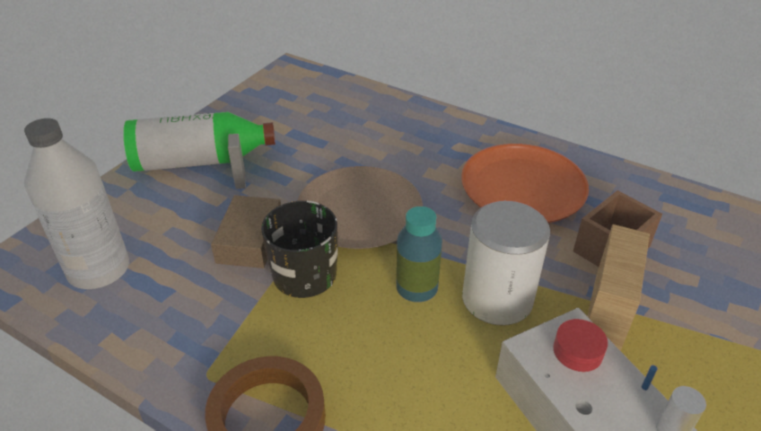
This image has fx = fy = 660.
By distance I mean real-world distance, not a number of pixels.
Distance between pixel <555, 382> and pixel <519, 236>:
13.4 cm
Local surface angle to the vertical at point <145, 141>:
41 deg
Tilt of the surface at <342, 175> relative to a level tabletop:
21 deg
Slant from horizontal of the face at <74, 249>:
90 deg
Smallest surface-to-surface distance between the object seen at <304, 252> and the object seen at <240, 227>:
0.9 cm
